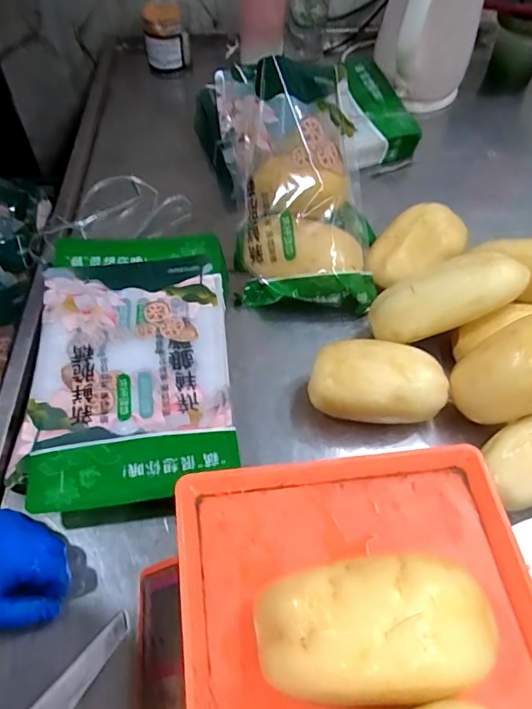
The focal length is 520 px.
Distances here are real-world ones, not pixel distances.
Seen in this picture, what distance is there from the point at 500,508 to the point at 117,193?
62.3 centimetres

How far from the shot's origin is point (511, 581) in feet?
1.205

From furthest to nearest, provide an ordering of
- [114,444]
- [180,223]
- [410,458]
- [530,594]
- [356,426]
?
[180,223], [356,426], [114,444], [410,458], [530,594]

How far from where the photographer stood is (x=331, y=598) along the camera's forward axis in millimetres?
303

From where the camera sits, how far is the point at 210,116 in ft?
2.592

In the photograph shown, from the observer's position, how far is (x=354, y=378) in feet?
1.713

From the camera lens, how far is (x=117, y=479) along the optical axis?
18.92 inches

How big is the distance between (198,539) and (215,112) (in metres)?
0.632

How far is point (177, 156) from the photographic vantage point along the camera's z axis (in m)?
0.846

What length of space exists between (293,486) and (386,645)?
13.6 centimetres

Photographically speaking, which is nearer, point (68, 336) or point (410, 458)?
point (410, 458)

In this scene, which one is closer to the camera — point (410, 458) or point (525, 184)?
point (410, 458)

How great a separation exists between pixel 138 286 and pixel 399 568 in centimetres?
43.7

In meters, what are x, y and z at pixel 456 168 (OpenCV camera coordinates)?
(0.299, -0.295, 0.857)

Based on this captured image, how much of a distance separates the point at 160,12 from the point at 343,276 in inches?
25.77

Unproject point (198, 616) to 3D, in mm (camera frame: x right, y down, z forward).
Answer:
(-46, 176, 344)

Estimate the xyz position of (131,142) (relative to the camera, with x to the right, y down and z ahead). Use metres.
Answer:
(-0.234, -0.364, 0.888)

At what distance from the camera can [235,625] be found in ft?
1.138

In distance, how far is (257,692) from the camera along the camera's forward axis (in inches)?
12.86

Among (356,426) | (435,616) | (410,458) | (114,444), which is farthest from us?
(356,426)

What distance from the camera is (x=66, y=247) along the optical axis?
2.103 feet

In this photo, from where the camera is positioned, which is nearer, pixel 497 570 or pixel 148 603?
pixel 497 570

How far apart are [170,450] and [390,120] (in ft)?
2.154
